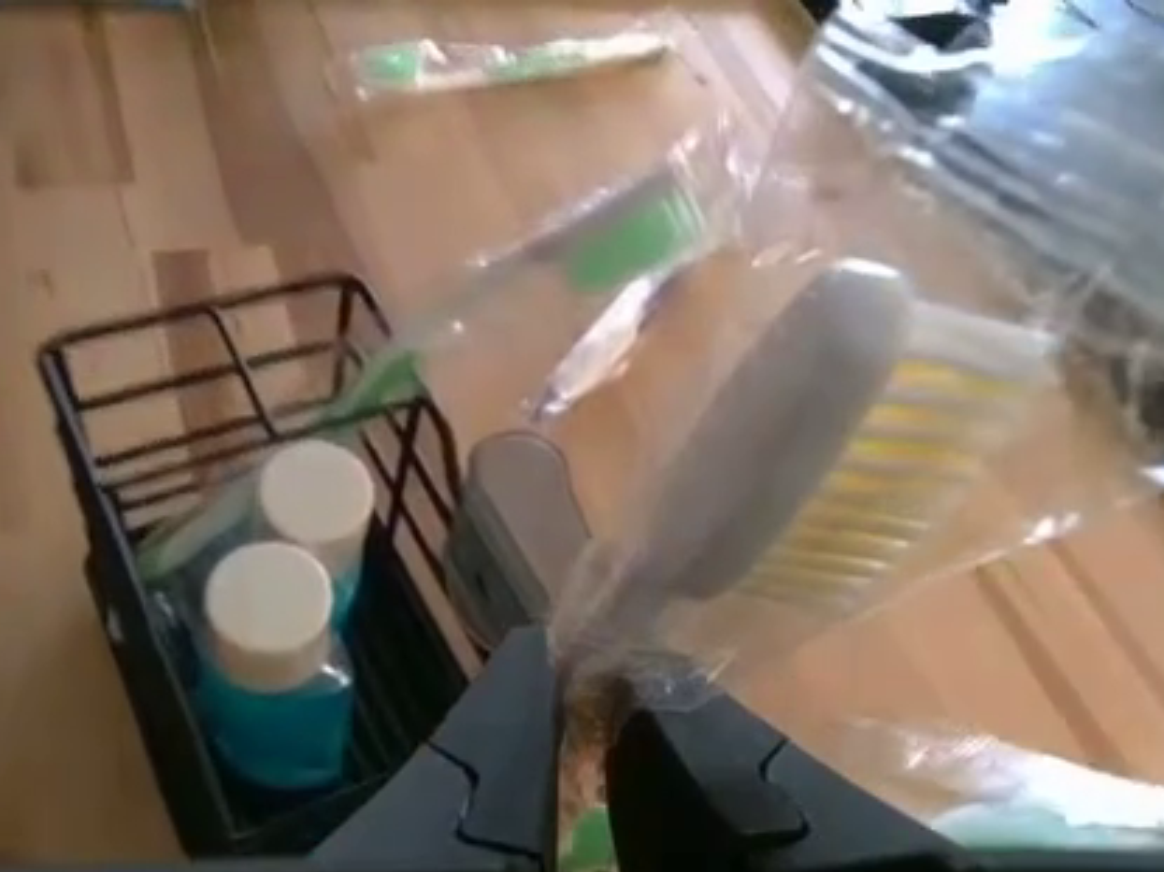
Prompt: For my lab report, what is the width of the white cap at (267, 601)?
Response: 2.1 cm

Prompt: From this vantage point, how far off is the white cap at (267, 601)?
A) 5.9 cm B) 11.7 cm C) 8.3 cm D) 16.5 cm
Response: D

